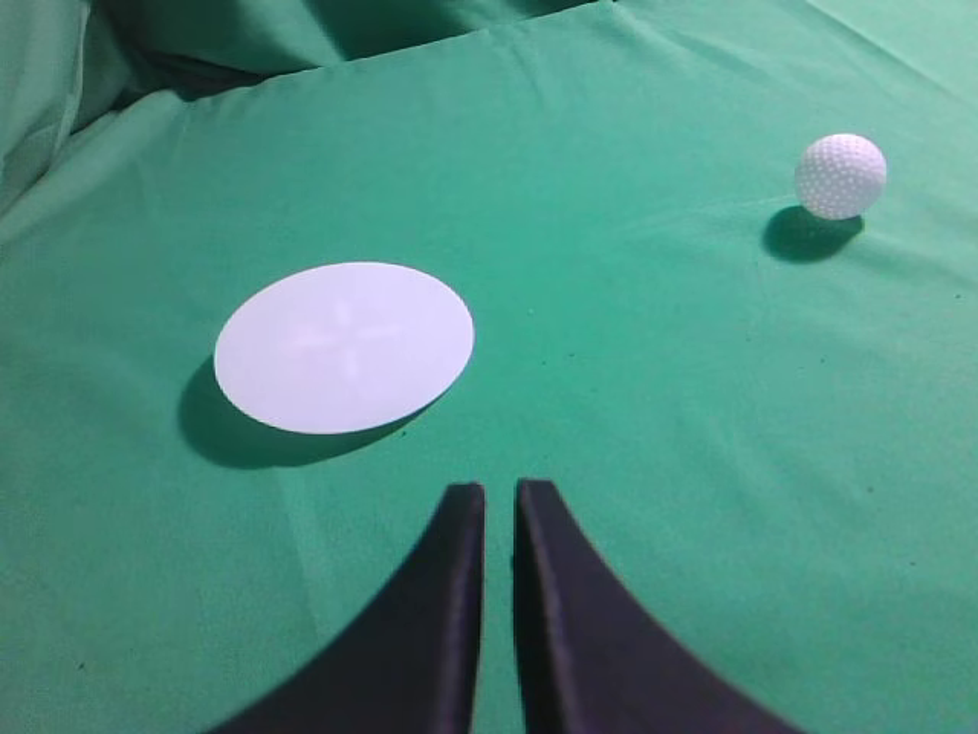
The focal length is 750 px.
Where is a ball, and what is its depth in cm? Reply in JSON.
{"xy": [841, 175], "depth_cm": 34.7}
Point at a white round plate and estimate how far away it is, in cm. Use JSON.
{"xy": [344, 347], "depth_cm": 35.0}
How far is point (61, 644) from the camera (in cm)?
26.2
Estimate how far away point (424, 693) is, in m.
0.07
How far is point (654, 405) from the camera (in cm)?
30.0
